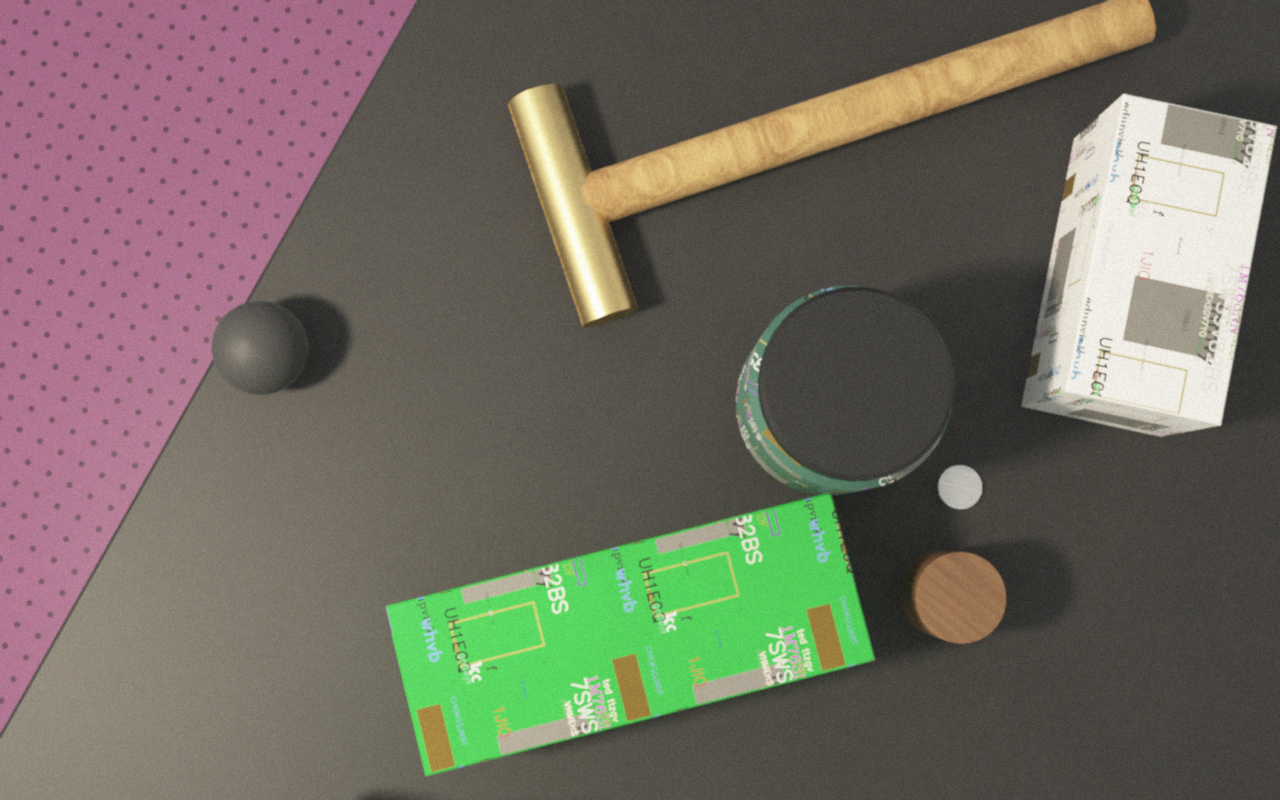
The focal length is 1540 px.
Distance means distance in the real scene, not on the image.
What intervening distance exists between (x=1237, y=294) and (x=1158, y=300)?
0.110ft

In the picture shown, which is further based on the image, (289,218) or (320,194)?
(289,218)

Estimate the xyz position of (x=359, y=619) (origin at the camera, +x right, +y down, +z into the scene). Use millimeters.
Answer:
(-129, 101, 712)

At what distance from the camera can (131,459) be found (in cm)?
163.3

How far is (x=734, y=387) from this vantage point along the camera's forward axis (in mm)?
722

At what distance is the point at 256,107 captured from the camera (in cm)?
166.6

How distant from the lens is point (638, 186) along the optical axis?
0.70 metres

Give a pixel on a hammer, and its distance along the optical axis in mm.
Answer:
[778, 137], 706 mm

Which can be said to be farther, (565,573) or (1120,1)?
(1120,1)

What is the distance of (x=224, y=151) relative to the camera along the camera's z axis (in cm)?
166.2

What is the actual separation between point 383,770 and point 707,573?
0.19 metres

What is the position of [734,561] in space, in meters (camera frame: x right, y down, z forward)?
(0.040, 0.068, 0.645)

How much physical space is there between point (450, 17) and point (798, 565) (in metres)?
0.31

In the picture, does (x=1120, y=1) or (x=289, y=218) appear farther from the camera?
(x=289, y=218)

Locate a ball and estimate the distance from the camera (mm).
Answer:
(259,347), 681 mm

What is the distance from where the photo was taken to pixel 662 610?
2.111 feet

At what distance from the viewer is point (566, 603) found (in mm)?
644

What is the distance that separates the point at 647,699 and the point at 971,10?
36.1cm

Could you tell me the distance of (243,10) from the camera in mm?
1675
